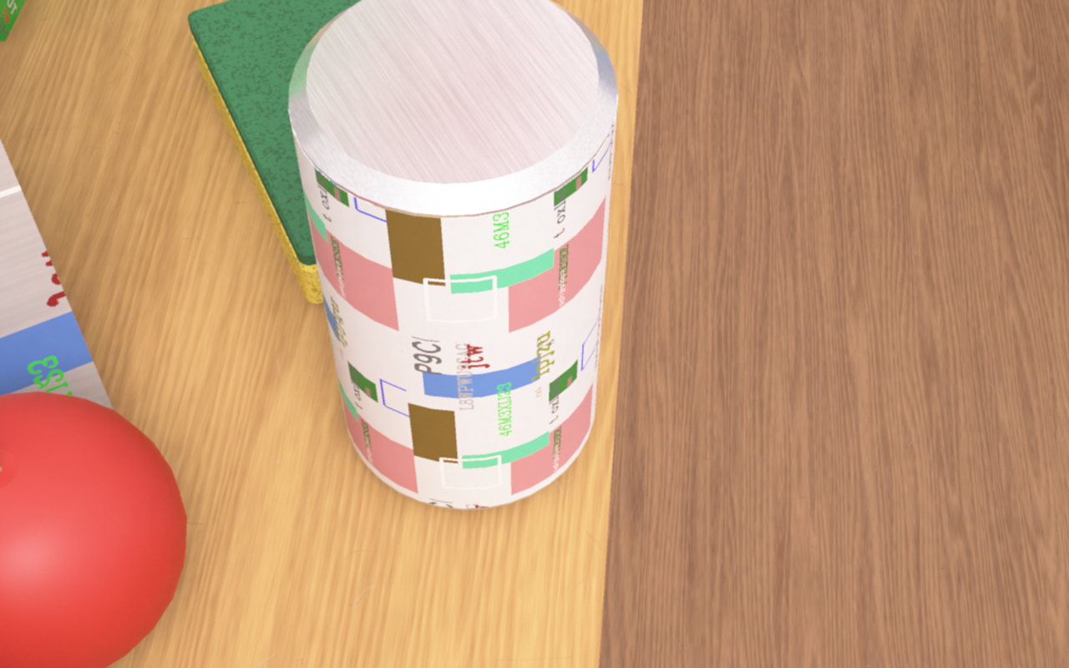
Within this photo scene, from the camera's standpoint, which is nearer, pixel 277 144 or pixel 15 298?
pixel 15 298

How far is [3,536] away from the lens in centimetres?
30.2

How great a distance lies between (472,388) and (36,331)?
110 millimetres

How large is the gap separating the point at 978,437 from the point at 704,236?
0.345m

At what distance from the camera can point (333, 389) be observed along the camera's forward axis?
1.294 feet

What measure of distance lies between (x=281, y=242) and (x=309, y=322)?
2.7cm

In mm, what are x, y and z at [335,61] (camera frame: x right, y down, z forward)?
(-40, -54, 294)

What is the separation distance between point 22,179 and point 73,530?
167 millimetres

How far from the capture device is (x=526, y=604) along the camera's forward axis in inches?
14.10

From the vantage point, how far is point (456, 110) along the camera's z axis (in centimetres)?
28.6

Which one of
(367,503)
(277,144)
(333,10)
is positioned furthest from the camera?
(333,10)

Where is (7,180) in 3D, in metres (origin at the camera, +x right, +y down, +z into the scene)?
(-0.112, -0.033, 0.314)

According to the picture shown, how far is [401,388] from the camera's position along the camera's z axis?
0.329m

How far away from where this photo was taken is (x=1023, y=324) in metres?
1.473

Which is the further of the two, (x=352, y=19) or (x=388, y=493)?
(x=388, y=493)

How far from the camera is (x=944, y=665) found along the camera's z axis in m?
1.261

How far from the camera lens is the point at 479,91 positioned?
28.9 cm

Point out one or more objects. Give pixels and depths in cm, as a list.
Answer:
- can [460, 235]: 28.1 cm
